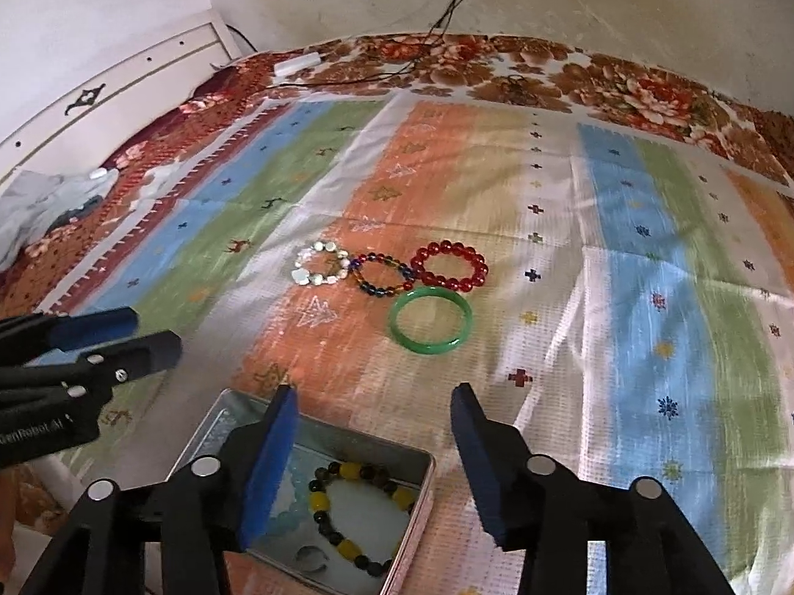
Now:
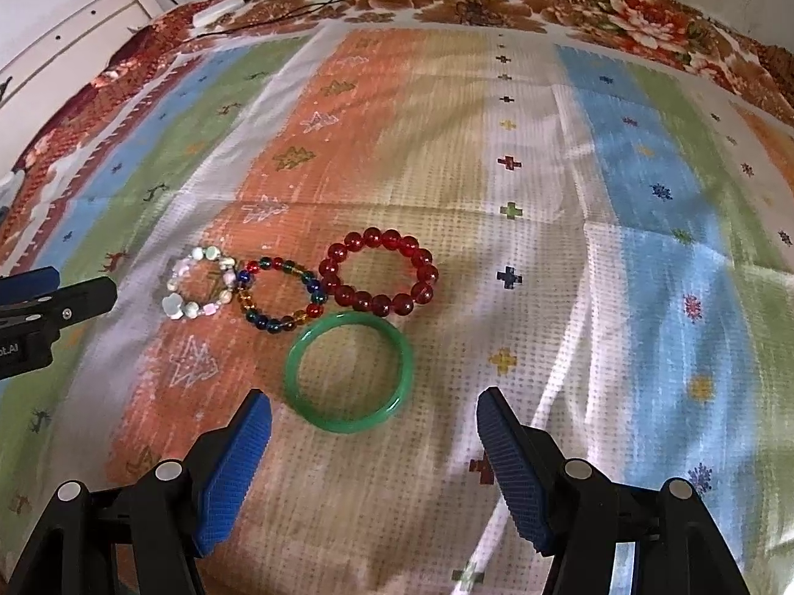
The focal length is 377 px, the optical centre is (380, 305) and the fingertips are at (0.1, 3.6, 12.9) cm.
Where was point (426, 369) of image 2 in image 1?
[480, 321]
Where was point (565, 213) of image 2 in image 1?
[571, 241]
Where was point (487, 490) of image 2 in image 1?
[520, 390]
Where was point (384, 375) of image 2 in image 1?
[454, 324]
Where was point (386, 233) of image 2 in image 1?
[455, 244]
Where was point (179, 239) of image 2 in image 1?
[300, 236]
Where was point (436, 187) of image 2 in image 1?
[486, 220]
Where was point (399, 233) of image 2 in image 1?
[463, 245]
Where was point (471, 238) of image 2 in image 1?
[508, 251]
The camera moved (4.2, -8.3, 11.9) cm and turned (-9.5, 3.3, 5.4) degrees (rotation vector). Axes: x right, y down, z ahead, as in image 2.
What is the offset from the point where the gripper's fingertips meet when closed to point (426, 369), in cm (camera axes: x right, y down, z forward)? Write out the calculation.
Match in image 1: (480, 321)
Lens distortion: small
With the camera's turn undone = (480, 321) rotated by (9.5, -3.3, -5.4) degrees = (456, 250)
Disparity in y = 250 - 369 = -119 px
Pixels from centre = 250 - 305 = -55 px
Depth = (focal length × move down - pixels from centre × move ahead) / disparity = (377 × (-8.3) - (-55) × 11.9) / (-119) = (-3129.1 - (-654.5)) / (-119) = -2474.6 / (-119) = 20.8 cm
Right of the camera = (x - centre x) × depth / focal length = (426 - 380) × 20.8 / 377 = 2.5 cm
Down from the camera = (y - centre y) × depth / focal length = (369 - 305) × 20.8 / 377 = 3.5 cm
From the fingertips = (right, down, depth) - fingertips = (2.5, 3.5, 20.8) - (0.1, 3.6, 12.9) = (2.4, -0.1, 7.9) cm
Between the fingers? no
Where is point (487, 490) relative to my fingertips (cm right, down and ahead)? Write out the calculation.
Match in image 1: (520, 390)
Lens distortion: too large to triangulate
Estimated depth ≈ 16.6 cm
Right of the camera ≈ 5.3 cm
Down from the camera ≈ 9.2 cm
From the fingertips = (right, down, depth) - fingertips = (5.3, 9.2, 16.6) - (0.1, 3.6, 12.9) = (5.2, 5.6, 3.7) cm
Between the fingers? no
